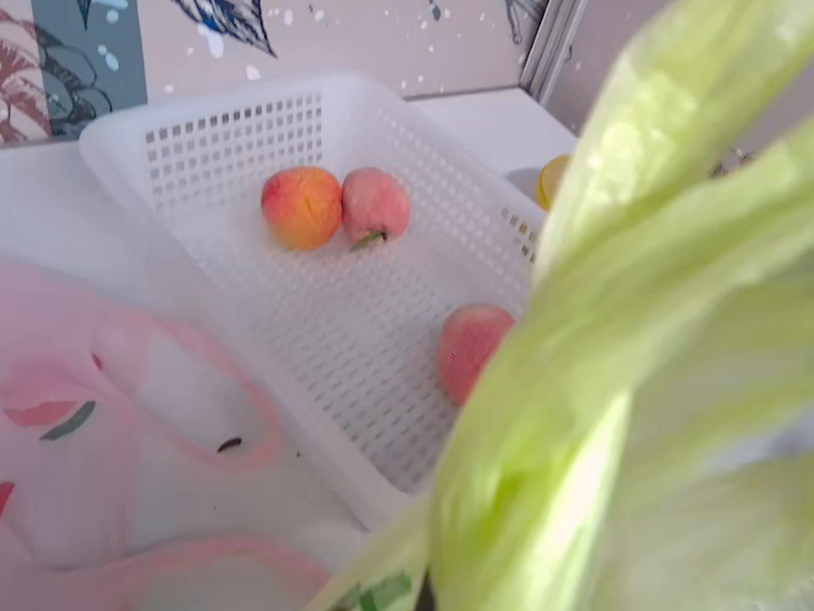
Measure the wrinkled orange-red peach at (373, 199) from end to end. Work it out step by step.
Physical span ≈ 6.1 cm
Opposite edges: (366, 168), (384, 240)
Apparent span = √((384 − 366)² + (240 − 168)²) = 74 px
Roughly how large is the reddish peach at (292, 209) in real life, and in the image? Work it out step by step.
Physical span ≈ 6.2 cm
Opposite edges: (263, 211), (341, 206)
Apparent span = √((341 − 263)² + (211 − 206)²) = 78 px
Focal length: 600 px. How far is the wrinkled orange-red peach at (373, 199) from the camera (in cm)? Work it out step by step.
Distance from the camera = focal length × physical span / apparent span = 600 × 6.1 / 74 = 49.5 cm
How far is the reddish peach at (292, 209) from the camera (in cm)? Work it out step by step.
Distance from the camera = focal length × physical span / apparent span = 600 × 6.2 / 78 = 47.7 cm
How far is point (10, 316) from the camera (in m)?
0.37
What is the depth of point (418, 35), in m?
0.81
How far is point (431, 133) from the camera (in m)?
0.54
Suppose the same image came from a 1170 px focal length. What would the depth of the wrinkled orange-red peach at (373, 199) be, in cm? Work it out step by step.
Distance from the camera = focal length × physical span / apparent span = 1170 × 6.1 / 74 = 96.4 cm
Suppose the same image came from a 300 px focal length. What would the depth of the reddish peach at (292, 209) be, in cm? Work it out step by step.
Distance from the camera = focal length × physical span / apparent span = 300 × 6.2 / 78 = 23.8 cm
